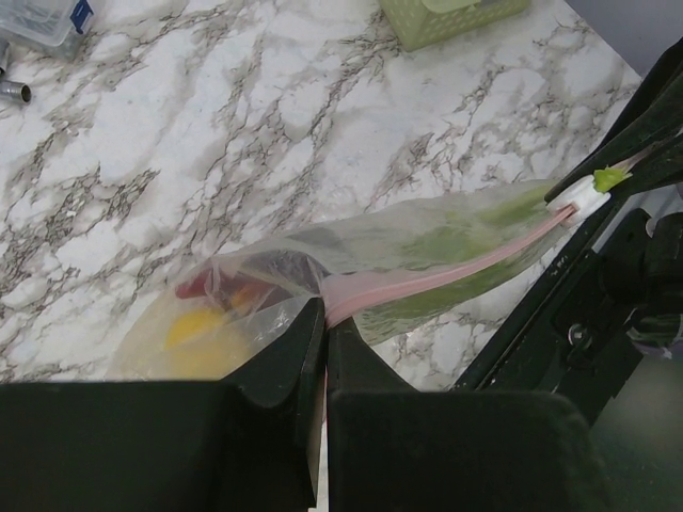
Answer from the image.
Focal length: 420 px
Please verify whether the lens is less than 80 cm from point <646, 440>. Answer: yes
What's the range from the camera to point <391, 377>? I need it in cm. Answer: 8.2 cm from the camera.
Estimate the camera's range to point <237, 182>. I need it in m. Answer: Close to 0.440 m.
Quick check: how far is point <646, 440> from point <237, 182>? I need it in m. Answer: Estimated: 0.540 m.
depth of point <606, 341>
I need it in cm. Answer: Close to 48.0 cm.
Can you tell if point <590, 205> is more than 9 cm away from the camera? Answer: yes
